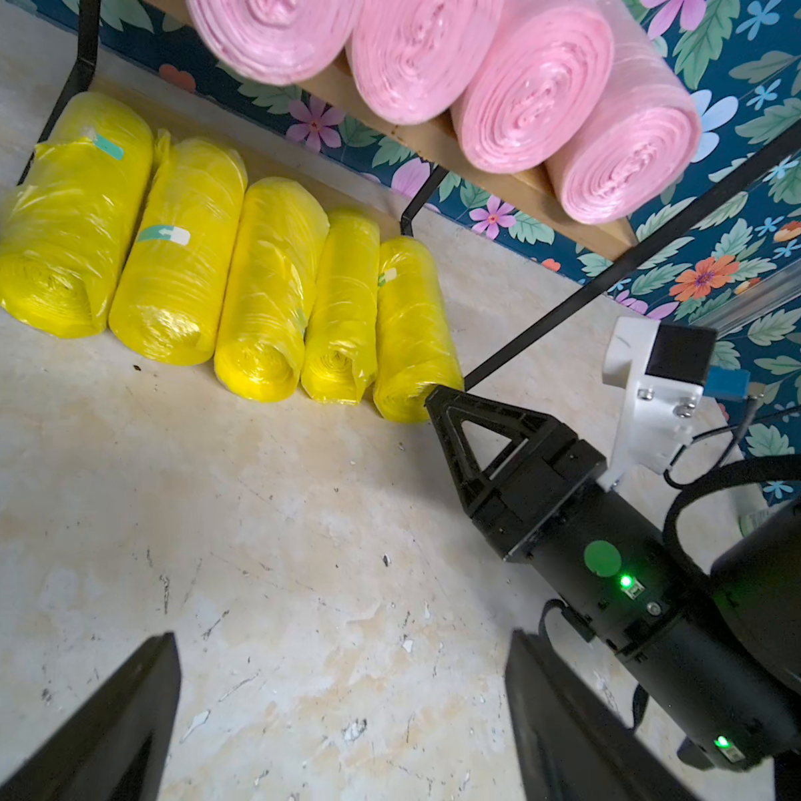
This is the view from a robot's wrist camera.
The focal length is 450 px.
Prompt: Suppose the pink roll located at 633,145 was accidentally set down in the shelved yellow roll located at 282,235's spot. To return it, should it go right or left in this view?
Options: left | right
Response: right

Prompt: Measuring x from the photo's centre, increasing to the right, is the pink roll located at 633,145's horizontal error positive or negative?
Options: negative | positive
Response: positive

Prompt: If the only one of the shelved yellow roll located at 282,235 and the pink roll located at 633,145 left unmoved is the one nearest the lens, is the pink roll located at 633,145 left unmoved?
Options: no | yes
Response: yes

